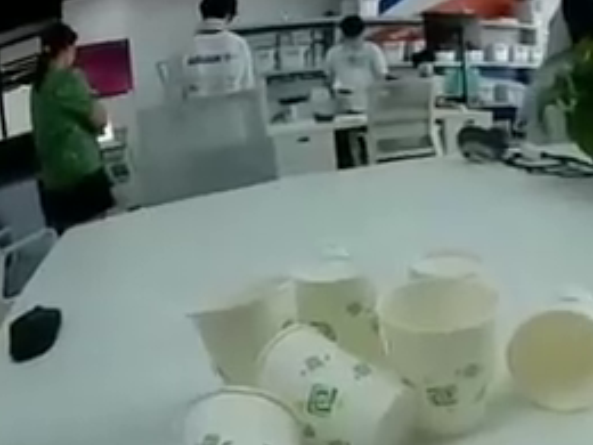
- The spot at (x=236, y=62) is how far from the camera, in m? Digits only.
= 2.303
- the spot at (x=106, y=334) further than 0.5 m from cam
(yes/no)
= no
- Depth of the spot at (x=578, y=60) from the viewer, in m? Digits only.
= 0.763
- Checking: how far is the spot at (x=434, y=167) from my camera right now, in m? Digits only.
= 0.991
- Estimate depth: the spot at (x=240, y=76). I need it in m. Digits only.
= 2.318
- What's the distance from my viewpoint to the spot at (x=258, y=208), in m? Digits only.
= 0.800
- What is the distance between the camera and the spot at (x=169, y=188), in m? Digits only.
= 1.598
